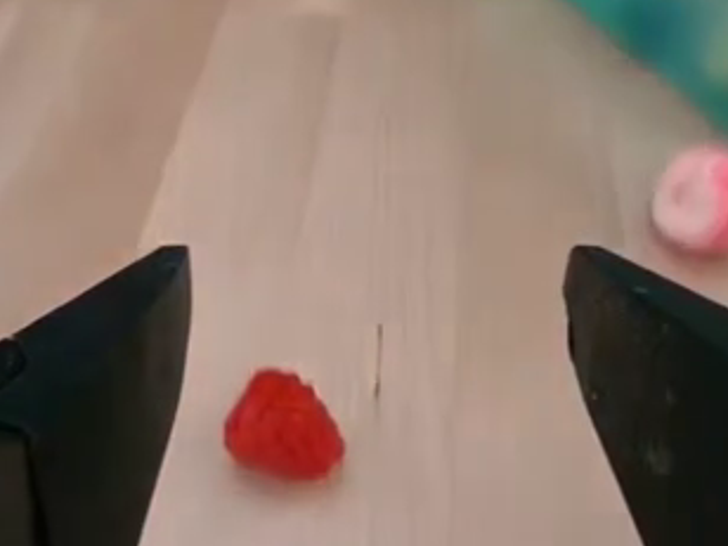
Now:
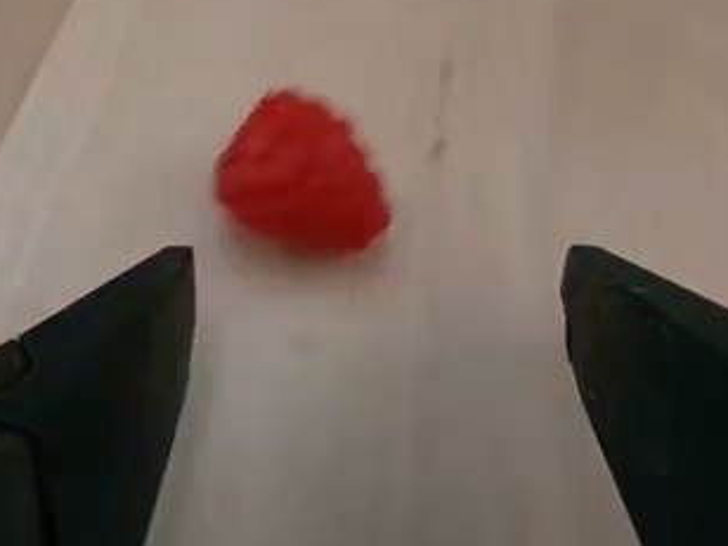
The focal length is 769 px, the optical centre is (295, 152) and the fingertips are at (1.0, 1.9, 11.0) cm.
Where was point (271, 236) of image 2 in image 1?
[264, 474]
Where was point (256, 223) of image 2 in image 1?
[253, 467]
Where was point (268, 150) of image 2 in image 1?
[257, 414]
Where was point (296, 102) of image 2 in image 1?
[274, 378]
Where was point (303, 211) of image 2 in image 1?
[283, 456]
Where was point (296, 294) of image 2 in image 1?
[284, 513]
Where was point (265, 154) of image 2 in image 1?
[256, 417]
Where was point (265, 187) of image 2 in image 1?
[257, 442]
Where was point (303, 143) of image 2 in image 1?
[280, 406]
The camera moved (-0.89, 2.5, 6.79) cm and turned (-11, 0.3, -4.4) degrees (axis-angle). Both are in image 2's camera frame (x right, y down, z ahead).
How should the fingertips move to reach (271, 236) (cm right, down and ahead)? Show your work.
Match in image 1: (264, 474)
Lens distortion: small
Corrected for the turn = (264, 474) rotated by (11, -0.3, 4.4) degrees = (244, 309)
Shift in y = 309 − 236 = 73 px
Pixels from centre = 309 − 152 = 157 px
Depth = (focal length × move down − pixels from centre × move ahead) ÷ shift = (769 × 2.5 − 157 × 6.79) ÷ 73 = (1922.5 − 1066.03) ÷ 73 = 856.47 ÷ 73 = 11.7 cm
Right of the camera = (x − centre x) × depth ÷ focal length = (271 − 295) × 11.7 ÷ 769 = -0.4 cm
Down from the camera = (y − centre y) × depth ÷ focal length = (236 − 152) × 11.7 ÷ 769 = 1.3 cm
Offset = (right, down, depth) − fingertips = (-0.4, 1.3, 11.7) − (1.0, 1.9, 11.0) = (-1.4, -0.6, 0.7) cm
Is that point where the fingertips would close? maybe
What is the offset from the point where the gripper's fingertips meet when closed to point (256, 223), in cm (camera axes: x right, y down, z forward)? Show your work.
Match in image 1: (253, 467)
Lens distortion: small
Corrected for the turn = (253, 467) rotated by (11, -0.3, 4.4) degrees = (234, 302)
Shift in y = 302 − 223 = 79 px
Pixels from centre = 302 − 152 = 150 px
Depth = (focal length × move down − pixels from centre × move ahead) ÷ shift = (769 × 2.5 − 150 × 6.79) ÷ 79 = (1922.5 − 1018.5) ÷ 79 = 904 ÷ 79 = 11.4 cm
Right of the camera = (x − centre x) × depth ÷ focal length = (256 − 295) × 11.4 ÷ 769 = -0.6 cm
Down from the camera = (y − centre y) × depth ÷ focal length = (223 − 152) × 11.4 ÷ 769 = 1.1 cm
Offset = (right, down, depth) − fingertips = (-0.6, 1.1, 11.4) − (1.0, 1.9, 11.0) = (-1.6, -0.8, 0.4) cm
Is that point where the fingertips would close? maybe
